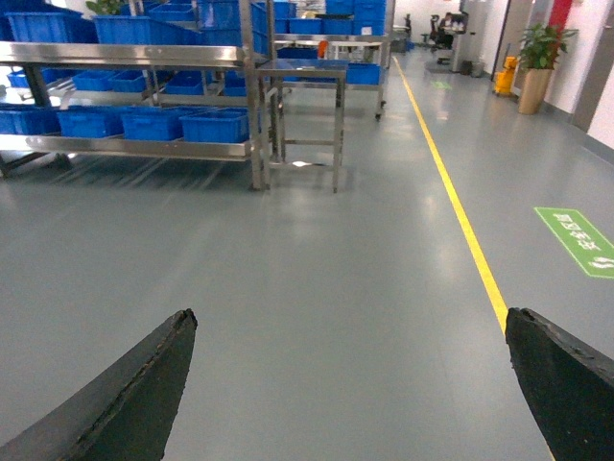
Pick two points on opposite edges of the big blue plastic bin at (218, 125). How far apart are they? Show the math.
Real size ~ 39.6 cm
Edge pixels: (182, 125), (247, 125)
Size in pixels = 247 - 182 = 65 px
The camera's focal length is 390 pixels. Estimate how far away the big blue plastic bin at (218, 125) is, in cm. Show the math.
Depth = focal length * real size / size in pixels = 390 * 39.6 / 65 = 237.6 cm
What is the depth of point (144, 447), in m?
0.08
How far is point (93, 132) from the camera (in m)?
2.48
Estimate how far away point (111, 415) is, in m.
0.07
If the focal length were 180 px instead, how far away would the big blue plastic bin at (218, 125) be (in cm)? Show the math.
Depth = focal length * real size / size in pixels = 180 * 39.6 / 65 = 109.7 cm
